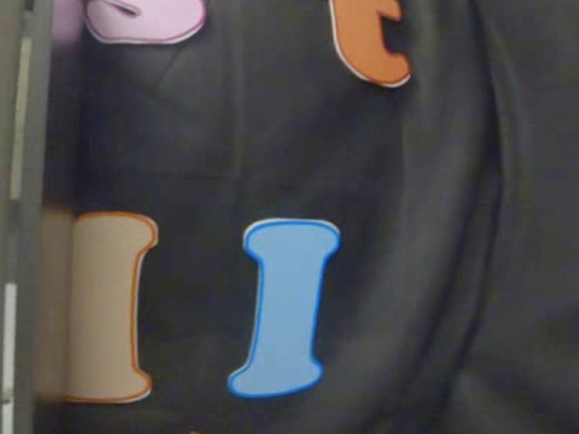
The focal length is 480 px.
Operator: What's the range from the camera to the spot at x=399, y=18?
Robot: 84.9 cm
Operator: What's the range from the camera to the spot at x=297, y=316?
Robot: 73.7 cm
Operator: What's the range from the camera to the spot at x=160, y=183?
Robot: 65.3 cm
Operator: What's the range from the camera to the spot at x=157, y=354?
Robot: 64.8 cm
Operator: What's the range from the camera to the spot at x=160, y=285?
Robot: 65.1 cm
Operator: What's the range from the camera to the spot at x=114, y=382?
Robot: 61.9 cm
